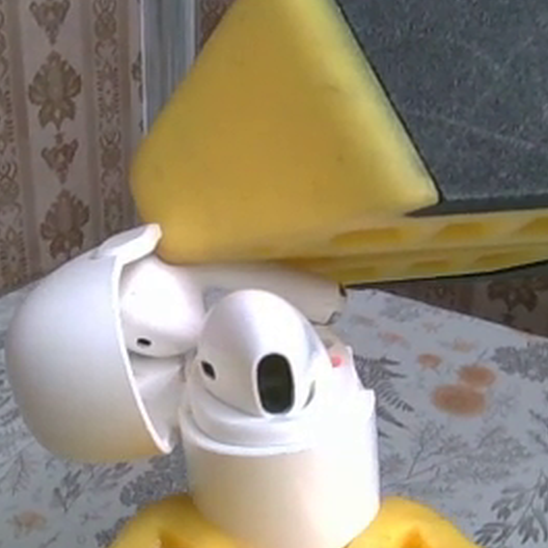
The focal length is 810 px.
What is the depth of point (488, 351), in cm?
66.4
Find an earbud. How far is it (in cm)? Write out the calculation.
Pixel: (262, 360)
Edges: (206, 327), (318, 383)
Span in the image = √((318 - 206)² + (383 - 327)²) = 125 px
Physical span ≈ 1.2 cm
Distance from the camera = focal length × physical span / span in the image = 810 × 1.2 / 125 = 7.8 cm
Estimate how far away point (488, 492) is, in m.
0.504
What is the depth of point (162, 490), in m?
0.495
